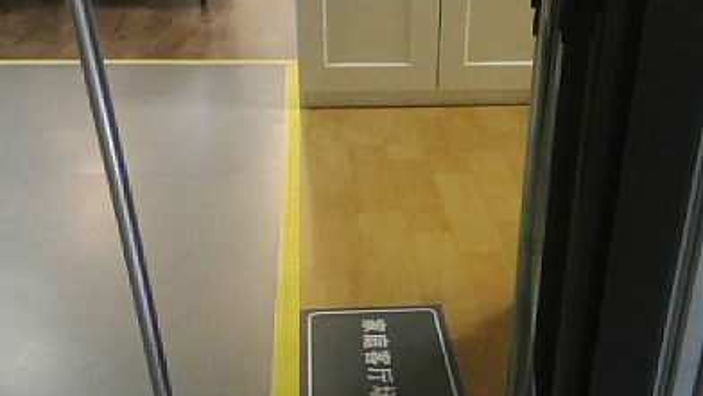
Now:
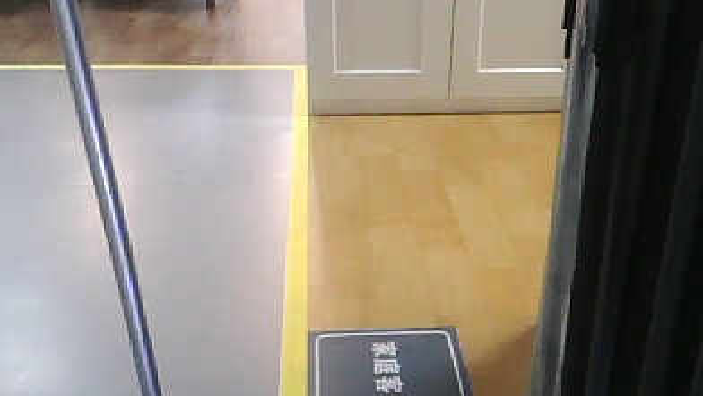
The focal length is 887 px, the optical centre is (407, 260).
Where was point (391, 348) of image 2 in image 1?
[380, 324]
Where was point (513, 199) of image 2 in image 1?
[498, 186]
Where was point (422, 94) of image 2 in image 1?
[410, 87]
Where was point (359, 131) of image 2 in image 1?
[349, 123]
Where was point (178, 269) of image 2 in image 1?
[175, 253]
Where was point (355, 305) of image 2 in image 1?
[346, 285]
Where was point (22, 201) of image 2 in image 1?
[22, 190]
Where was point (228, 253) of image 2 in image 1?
[223, 238]
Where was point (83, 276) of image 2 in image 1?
[83, 260]
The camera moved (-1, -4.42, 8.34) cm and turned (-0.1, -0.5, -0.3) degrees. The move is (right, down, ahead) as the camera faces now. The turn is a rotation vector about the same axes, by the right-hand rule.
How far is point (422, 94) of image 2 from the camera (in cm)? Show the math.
In image 1: (410, 87)
Lens distortion: small
Corrected for the turn = (410, 87) rotated by (0.1, 0.5, 0.3) degrees = (419, 85)
Parallax in y = 85 - 94 = -9 px, too small to triangulate
Estimated depth ≈ 309.8 cm
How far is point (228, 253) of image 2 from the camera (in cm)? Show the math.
In image 1: (223, 238)
Lens distortion: small
Corrected for the turn = (223, 238) rotated by (0.1, 0.5, 0.3) degrees = (231, 236)
Parallax in y = 236 - 253 = -17 px
Pixels from centre = 236 - 260 = -24 px
Depth = (focal length · move down - pixels from centre · move ahead) / parallax = (887 · (-4.42) - (-24) · 8.34) / (-17) = (-3920.54 - (-200.16)) / (-17) = -3720.38 / (-17) = 218.8 cm
